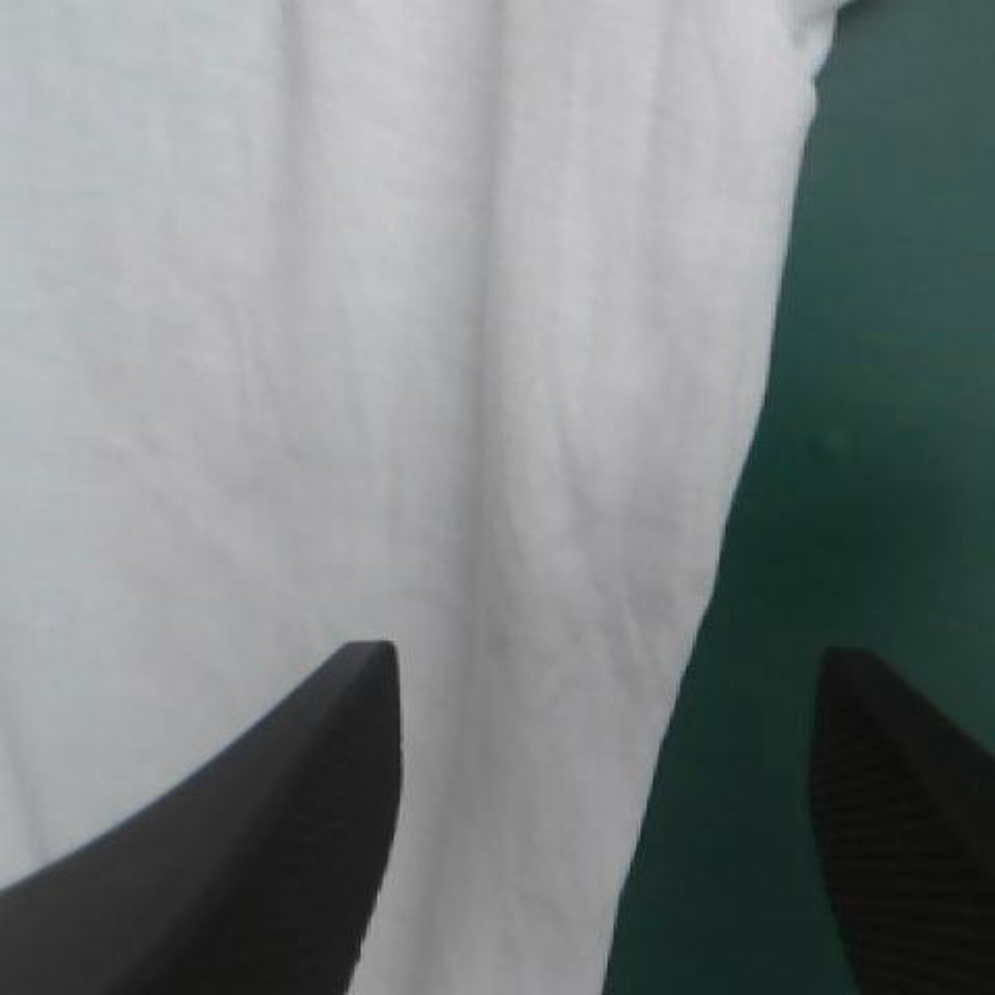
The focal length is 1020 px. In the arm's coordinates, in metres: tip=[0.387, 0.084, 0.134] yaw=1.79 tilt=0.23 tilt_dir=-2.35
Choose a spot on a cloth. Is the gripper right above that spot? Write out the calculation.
Cloth: pixel (355, 311)
Where the gripper would land: (638, 594)
Error right in the image ≈ -0.047 m
Error up in the image ≈ 0.045 m
Image right, in the arm's axes = (cos(yaw), sin(yaw)) = (cos(1.79), sin(1.79)) = (-0.217, 0.976)
Image up, in the arm's axes = (-sin(yaw), cos(yaw)) = (-0.976, -0.217)
Move = error right × image right + error up × image up = -0.047 × (-0.217, 0.976) + 0.045 × (-0.976, -0.217) = (-0.034, -0.056) m
New position = tip + move = (0.387, 0.084) + (-0.034, -0.056) = (0.353, 0.028) m
Length of the move = √((-0.034)² + (-0.056)²) = 0.066 m
Lined up (within 0.02 m)? 0.066 ≥ 0.02, so no
